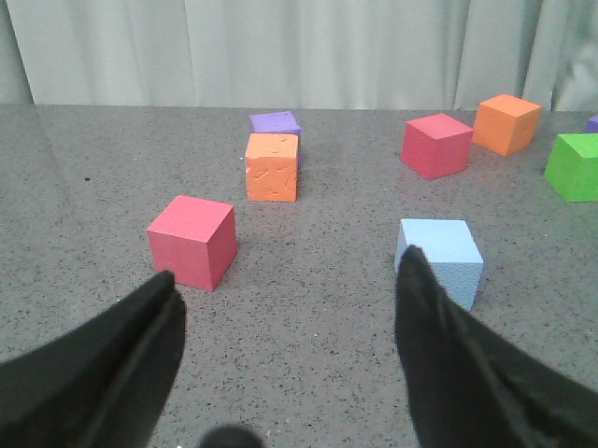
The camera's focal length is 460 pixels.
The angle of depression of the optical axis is 37°.
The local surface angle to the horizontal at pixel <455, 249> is 0°.
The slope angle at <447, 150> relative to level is 88°.
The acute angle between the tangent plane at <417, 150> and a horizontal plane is 88°.
